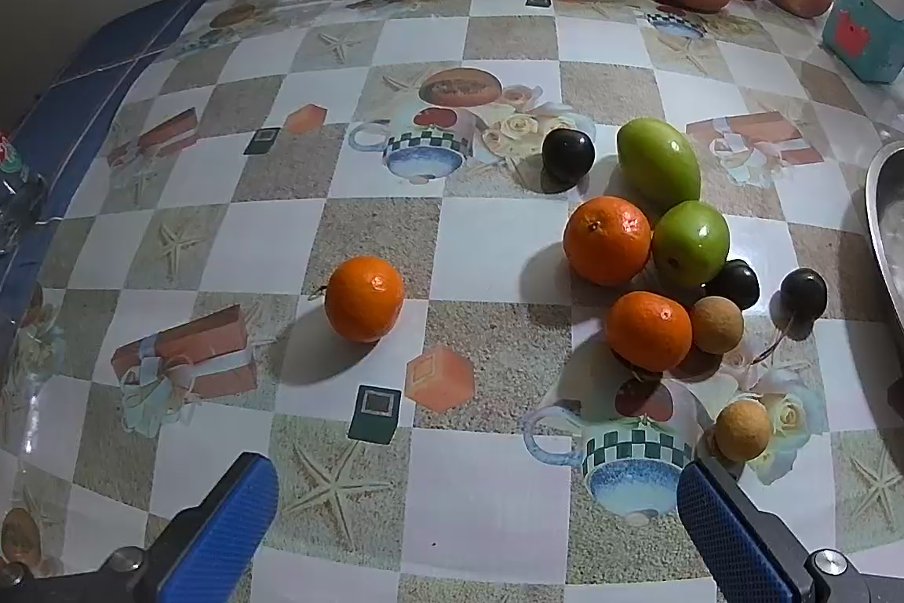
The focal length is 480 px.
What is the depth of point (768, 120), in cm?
27.2
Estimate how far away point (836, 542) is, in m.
0.16
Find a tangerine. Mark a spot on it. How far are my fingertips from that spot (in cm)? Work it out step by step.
Where the fingertips would meet: at (472, 441), depth ≈ 13.1 cm
Tangerine: at (367, 289), depth ≈ 19.7 cm
Forward = object depth - fingertip depth = 19.7 - 13.1 = 6.6 cm
Right of the fingertips ≈ -4.4 cm
Down from the fingertips ≈ -4.6 cm
Total distance = sqrt(forward^2 + right^2 + down^2) = sqrt(6.6^2 + (-4.4)^2 + (-4.6)^2) = 9.2 cm
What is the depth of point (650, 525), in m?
0.18
